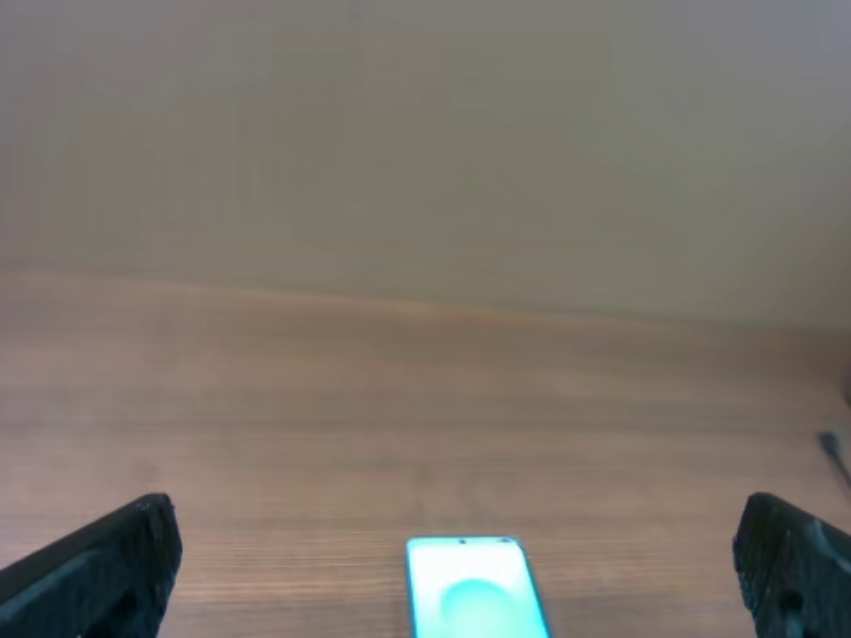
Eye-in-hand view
Query: How far should the fingers shift up or down, in the wrist frame, to be in line with the phone @ (x=474, y=599)? Use cm.
Result: down 18.8
Query: What advance is still needed to bring the fingertips level with the phone @ (x=474, y=599)? Use cm. Digits only.
Result: 13.2
Query: What lateral correction lines the TCP up with the phone @ (x=474, y=599)? Use cm.
Result: right 0.6
